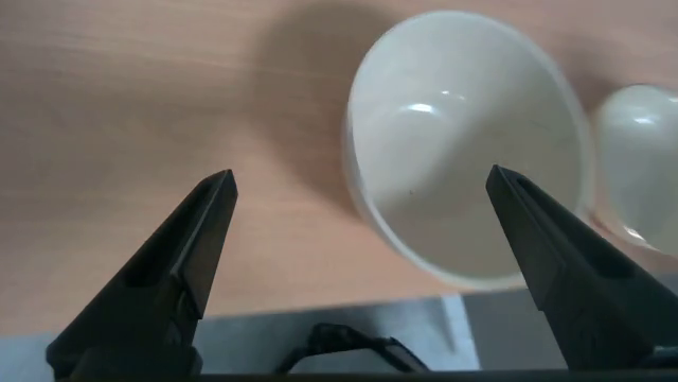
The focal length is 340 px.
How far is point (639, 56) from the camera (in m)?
0.32
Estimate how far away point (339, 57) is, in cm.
23.8
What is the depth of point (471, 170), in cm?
23.2
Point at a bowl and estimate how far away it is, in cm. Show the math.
Pixel: (637, 116)
Edges: (636, 85), (636, 244)
Size in the image = 244 - 85 = 159 px
Physical size ≈ 13.3 cm
Distance from the camera = focal length * physical size / size in the image = 340 * 13.3 / 159 = 28.4 cm
